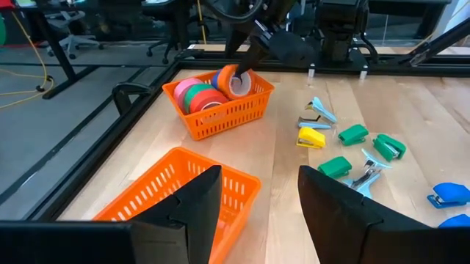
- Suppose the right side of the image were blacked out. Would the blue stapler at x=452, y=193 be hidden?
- Yes.
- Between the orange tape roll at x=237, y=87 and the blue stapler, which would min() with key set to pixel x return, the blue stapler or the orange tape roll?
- The orange tape roll.
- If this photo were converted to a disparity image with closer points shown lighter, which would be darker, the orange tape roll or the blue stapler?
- The orange tape roll.
